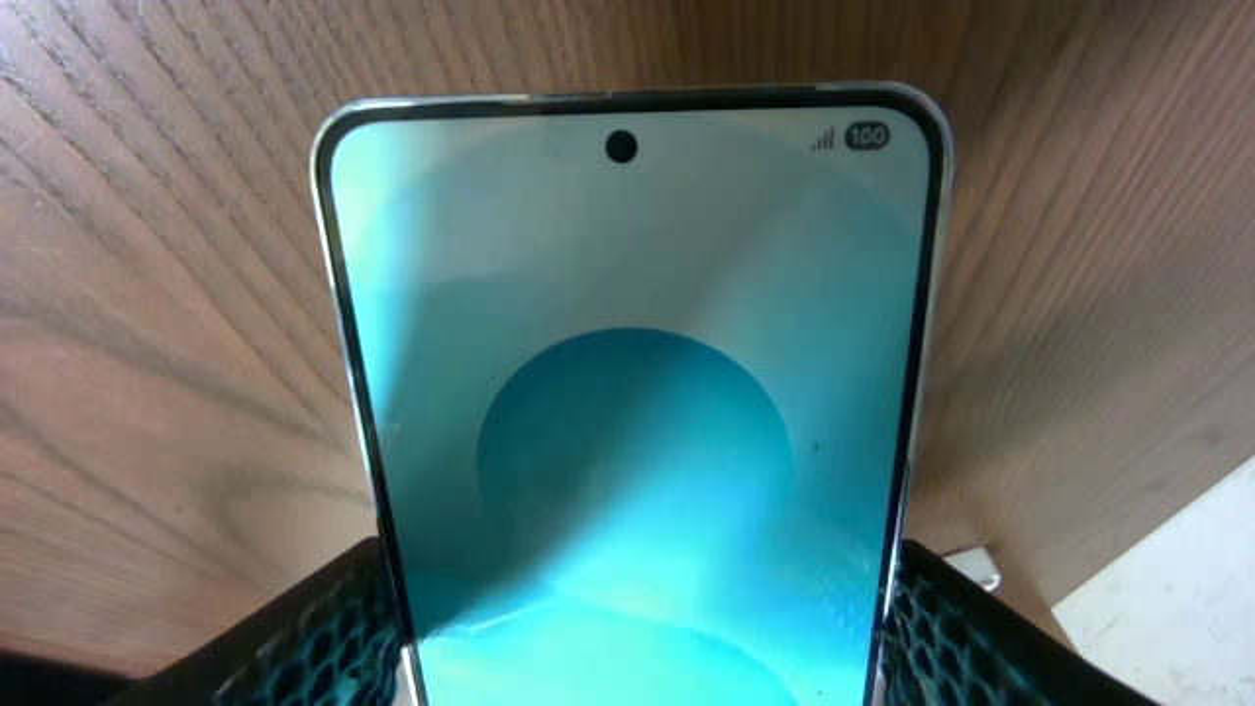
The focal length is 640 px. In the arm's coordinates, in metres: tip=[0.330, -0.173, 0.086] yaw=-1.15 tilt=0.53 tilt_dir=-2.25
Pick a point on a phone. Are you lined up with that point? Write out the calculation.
Phone: pixel (634, 263)
Where the gripper would land: (626, 579)
Offset right in the picture ≈ 0.006 m
Offset up in the picture ≈ 0.045 m
Picture right, in the arm's axes = (cos(yaw), sin(yaw)) = (cos(-1.15), sin(-1.15)) = (0.408, -0.913)
Picture up, in the arm's axes = (-sin(yaw), cos(yaw)) = (0.913, 0.408)
Move = offset right × picture right + offset up × picture up = 0.006 × (0.408, -0.913) + 0.045 × (0.913, 0.408) = (0.044, 0.013) m
Target = tip + move = (0.330, -0.173) + (0.044, 0.013) = (0.374, -0.160) m
Length of the move = √(0.044² + 0.013²) = 0.046 m
Lined up (within 0.02 m)? 0.046 ≥ 0.02, so no
